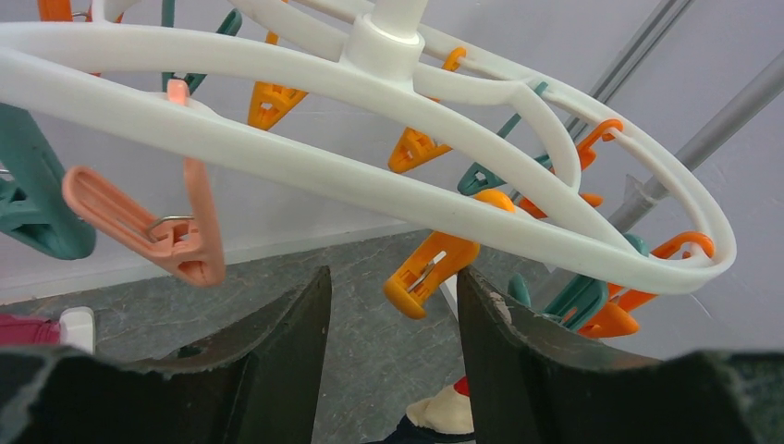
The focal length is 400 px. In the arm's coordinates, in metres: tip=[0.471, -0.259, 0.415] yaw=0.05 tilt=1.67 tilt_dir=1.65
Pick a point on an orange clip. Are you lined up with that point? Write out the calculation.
Orange clip: at (422, 273)
Going straight down, the gripper lands: below the image
Offset right in the image ≈ 0.004 m
Offset up in the image ≈ -0.012 m (measured parallel to the ground, though from here the point appears above the landing spot)
Image right, in the arm's axes = (cos(yaw), sin(yaw)) = (cos(0.05), sin(0.05)) = (0.999, 0.050)
Image up, in the arm's axes = (-sin(yaw), cos(yaw)) = (-0.050, 0.999)
Move = offset right × image right + offset up × image up = 0.004 × (0.999, 0.050) + (-0.012) × (-0.050, 0.999) = (0.005, -0.012) m
Goal = tip + move = (0.471, -0.259) + (0.005, -0.012) = (0.476, -0.271) m
Distance to move = √(0.005² + (-0.012)²) = 0.013 m
Lined up (within 0.02 m)? 0.013 < 0.02, so yes
